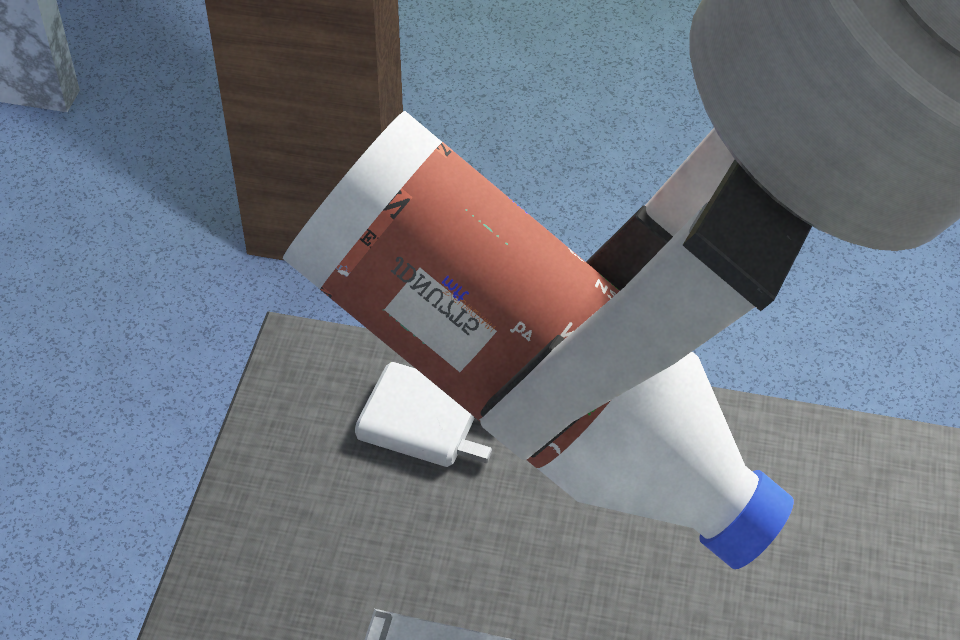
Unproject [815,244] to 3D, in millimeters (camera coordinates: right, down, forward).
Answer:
(436, -98, 1976)

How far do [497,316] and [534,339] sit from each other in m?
0.01

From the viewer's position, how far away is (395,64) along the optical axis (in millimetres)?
1753

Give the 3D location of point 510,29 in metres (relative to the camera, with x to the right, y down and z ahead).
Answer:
(0.045, -0.430, 2.251)

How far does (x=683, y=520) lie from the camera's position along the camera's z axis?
1.563ft

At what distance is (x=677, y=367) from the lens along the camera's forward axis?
46.3 centimetres

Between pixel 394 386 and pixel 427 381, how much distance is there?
0.02 meters

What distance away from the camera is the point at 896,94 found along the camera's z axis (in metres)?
0.33

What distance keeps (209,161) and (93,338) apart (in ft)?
1.08

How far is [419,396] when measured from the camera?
70.3cm

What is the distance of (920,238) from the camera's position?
1.202 ft

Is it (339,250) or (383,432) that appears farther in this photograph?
(383,432)

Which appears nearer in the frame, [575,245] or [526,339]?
[526,339]

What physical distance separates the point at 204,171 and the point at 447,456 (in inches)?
56.78

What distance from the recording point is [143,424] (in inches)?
70.29

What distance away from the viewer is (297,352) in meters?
0.74

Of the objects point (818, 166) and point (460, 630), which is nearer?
point (818, 166)
